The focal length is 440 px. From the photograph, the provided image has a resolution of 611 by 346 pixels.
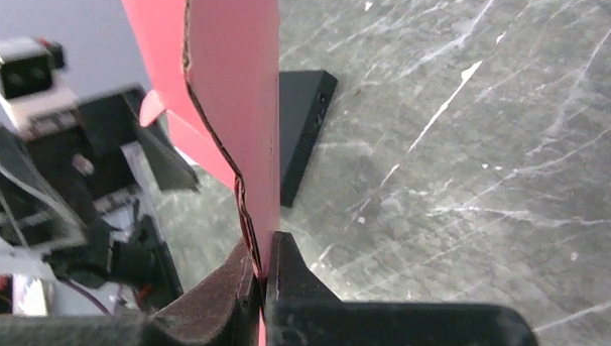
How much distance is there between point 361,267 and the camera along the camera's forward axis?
1.322ft

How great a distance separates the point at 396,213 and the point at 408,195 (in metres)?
0.02

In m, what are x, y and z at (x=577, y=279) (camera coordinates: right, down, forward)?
(0.176, 0.069, 0.287)

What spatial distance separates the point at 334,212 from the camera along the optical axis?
447mm

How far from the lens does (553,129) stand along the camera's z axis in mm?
329

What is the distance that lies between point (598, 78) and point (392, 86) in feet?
0.59

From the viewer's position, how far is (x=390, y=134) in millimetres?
431

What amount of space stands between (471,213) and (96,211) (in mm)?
311

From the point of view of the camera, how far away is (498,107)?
365mm

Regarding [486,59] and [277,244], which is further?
[486,59]

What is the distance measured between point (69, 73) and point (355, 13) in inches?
19.55

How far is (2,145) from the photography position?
31.4 cm

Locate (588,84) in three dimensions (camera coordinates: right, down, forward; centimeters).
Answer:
(20.4, -6.4, 32.3)

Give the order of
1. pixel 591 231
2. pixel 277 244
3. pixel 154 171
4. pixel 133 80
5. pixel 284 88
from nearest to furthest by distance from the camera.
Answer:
pixel 277 244, pixel 591 231, pixel 154 171, pixel 284 88, pixel 133 80

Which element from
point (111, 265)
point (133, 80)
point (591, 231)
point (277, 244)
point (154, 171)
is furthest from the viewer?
point (133, 80)

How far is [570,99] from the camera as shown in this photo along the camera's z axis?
1.077 ft

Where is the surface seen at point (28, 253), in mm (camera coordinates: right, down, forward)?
(-335, 98, 510)

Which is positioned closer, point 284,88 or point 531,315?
point 531,315

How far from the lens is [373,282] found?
1.274 ft

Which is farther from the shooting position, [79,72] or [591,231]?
[79,72]

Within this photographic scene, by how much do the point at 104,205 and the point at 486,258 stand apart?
1.047 feet

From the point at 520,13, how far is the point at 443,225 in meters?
0.19

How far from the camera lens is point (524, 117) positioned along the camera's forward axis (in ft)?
1.14
